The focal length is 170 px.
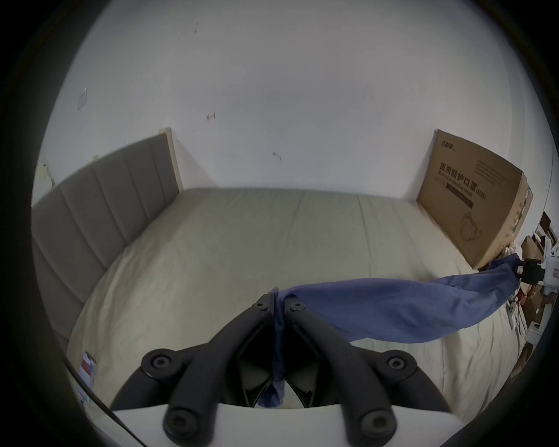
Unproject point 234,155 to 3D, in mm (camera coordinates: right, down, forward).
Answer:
(-235, -355, 791)

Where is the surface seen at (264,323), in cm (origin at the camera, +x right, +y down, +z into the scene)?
(-0.8, 5.2, 7.6)

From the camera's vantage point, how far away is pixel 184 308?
12.48 inches

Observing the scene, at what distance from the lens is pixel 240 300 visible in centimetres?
35.3

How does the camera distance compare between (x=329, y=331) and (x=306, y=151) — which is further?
(x=306, y=151)

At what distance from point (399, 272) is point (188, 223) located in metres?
0.767

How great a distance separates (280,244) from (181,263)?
1.025 ft

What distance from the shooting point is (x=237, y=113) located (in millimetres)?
664

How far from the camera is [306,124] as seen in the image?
0.684 m

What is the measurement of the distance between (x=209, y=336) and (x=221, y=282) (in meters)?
0.145

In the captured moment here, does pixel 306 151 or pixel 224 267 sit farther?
pixel 306 151

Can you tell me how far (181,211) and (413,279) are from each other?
93.8cm

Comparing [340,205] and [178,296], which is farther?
[340,205]

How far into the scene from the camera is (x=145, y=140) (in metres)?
0.528

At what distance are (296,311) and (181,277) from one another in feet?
1.402

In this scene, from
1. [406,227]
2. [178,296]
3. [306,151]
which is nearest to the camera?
[178,296]

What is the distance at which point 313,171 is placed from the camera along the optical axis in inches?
32.28

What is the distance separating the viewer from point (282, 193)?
2.661 ft

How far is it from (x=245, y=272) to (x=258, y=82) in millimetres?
792

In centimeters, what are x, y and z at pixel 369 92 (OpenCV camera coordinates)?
(42.6, -63.0, 54.1)

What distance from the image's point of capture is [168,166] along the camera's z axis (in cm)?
72.4

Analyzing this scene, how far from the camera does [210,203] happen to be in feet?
2.389

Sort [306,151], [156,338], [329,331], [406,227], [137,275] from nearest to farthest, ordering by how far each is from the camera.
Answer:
[329,331]
[156,338]
[137,275]
[406,227]
[306,151]
